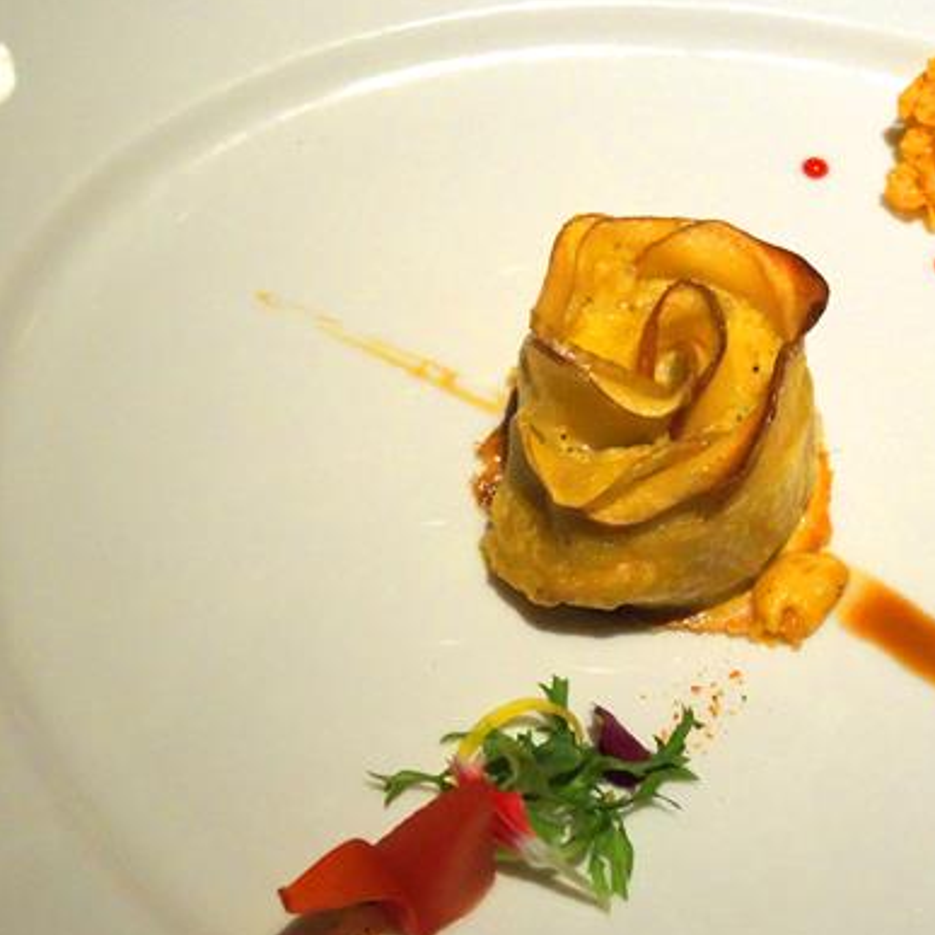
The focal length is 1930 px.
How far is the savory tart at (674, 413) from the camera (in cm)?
27.7
